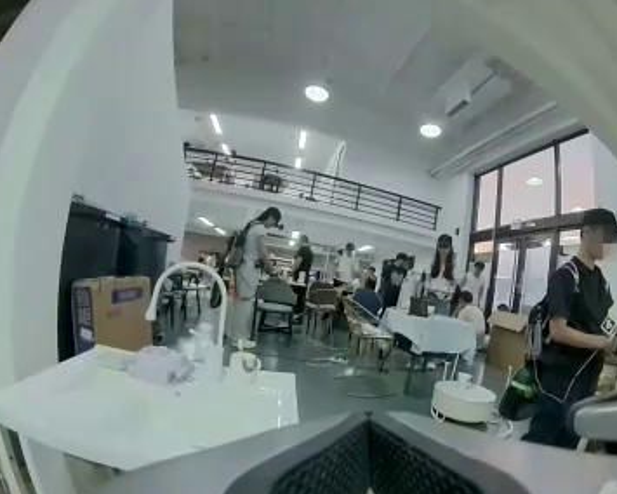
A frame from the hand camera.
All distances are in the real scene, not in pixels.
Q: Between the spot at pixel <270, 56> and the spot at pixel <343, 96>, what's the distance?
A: 2087 mm
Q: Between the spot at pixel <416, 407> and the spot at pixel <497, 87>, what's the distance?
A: 6120 mm
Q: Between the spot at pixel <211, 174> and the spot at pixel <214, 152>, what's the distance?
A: 674 mm
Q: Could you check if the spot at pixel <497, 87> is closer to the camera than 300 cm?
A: no
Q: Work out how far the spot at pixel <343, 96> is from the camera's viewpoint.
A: 6607 mm
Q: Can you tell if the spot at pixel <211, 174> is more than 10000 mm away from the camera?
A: no
